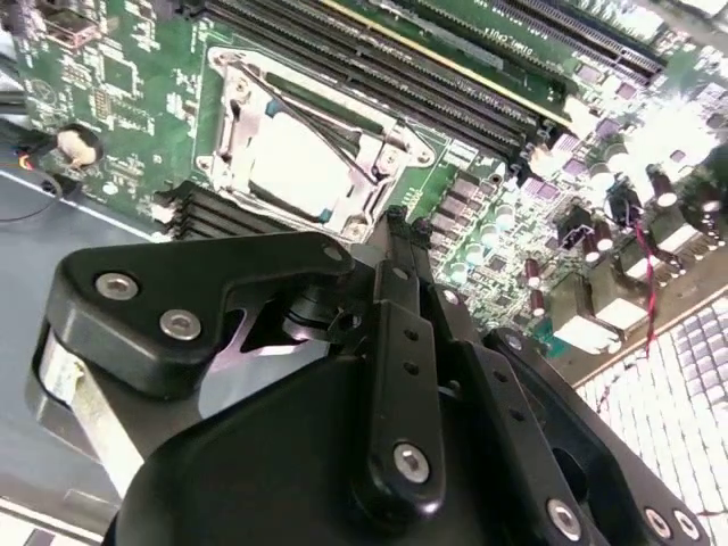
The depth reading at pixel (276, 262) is 9.9cm.
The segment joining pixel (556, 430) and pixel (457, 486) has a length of 3.9cm.
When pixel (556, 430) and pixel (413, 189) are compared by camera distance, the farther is pixel (413, 189).
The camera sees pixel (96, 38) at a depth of 19.2cm.
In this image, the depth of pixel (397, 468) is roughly 6.0cm.
